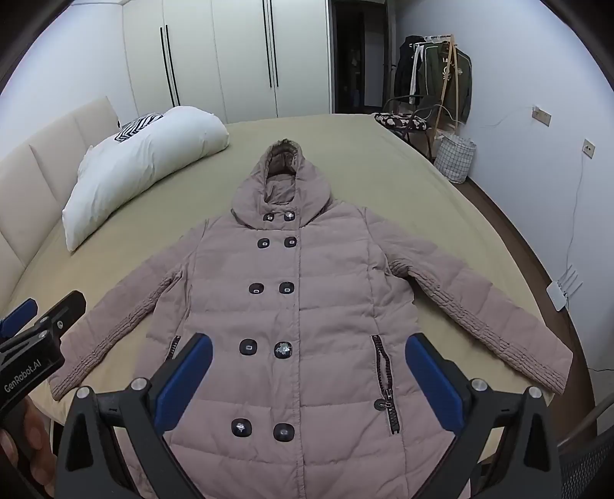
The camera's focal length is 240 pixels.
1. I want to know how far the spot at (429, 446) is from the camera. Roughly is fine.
~19 cm.
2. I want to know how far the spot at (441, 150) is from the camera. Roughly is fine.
~166 cm.
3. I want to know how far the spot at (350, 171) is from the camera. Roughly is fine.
~71 cm.
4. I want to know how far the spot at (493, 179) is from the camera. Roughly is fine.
~138 cm.
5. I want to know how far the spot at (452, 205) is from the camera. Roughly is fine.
~56 cm.
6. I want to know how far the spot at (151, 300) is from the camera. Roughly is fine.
~37 cm.
